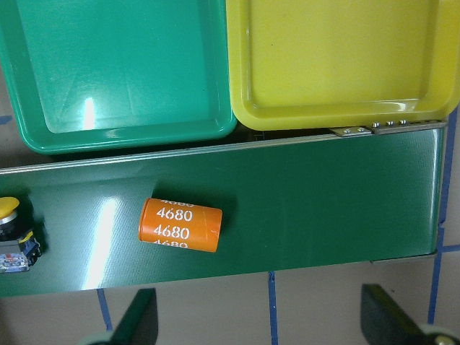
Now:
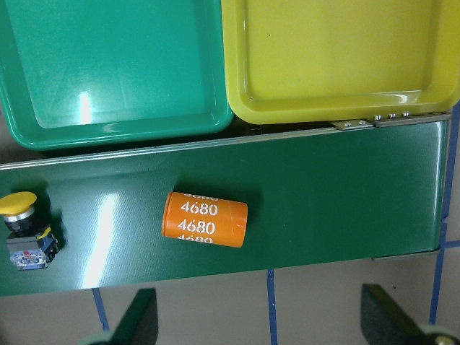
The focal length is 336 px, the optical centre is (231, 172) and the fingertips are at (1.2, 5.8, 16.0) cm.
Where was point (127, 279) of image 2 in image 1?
[120, 281]
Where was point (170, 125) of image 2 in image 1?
[174, 130]
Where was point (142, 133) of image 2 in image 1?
[145, 139]
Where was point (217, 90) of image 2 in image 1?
[220, 97]
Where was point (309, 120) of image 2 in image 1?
[310, 127]
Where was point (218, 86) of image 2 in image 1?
[222, 93]
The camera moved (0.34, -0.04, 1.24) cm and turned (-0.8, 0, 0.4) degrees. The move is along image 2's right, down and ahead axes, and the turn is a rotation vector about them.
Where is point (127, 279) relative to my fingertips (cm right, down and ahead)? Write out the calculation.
Match in image 1: (120, 281)
Lens distortion: small
Corrected for the turn = (120, 281) rotated by (0.8, 0, -0.4) degrees = (121, 277)
Parallax in x = 121 - 127 = -6 px, too small to triangulate
Depth by eye ~ 38.2 cm
Right of the camera = (x - centre x) * depth / focal length = (127 - 231) * 38.2 / 336 = -11.8 cm
Down from the camera = (y - centre y) * depth / focal length = (279 - 172) * 38.2 / 336 = 12.2 cm
From the fingertips = (right, down, depth) - fingertips = (-11.8, 12.2, 38.2) - (1.2, 5.8, 16.0) = (-13.0, 6.4, 22.2) cm
Would the fingertips close on that exact spot? no
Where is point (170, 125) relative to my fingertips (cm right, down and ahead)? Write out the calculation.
Match in image 1: (174, 130)
Lens distortion: small
Corrected for the turn = (174, 130) rotated by (0.8, 0, -0.4) degrees = (174, 126)
Parallax in x = 174 - 170 = 4 px, too small to triangulate
Depth by eye ~ 38.1 cm
Right of the camera = (x - centre x) * depth / focal length = (170 - 231) * 38.1 / 336 = -6.9 cm
Down from the camera = (y - centre y) * depth / focal length = (125 - 172) * 38.1 / 336 = -5.3 cm
From the fingertips = (right, down, depth) - fingertips = (-6.9, -5.3, 38.1) - (1.2, 5.8, 16.0) = (-8.1, -11.1, 22.1) cm
Would the fingertips close on that exact spot? no
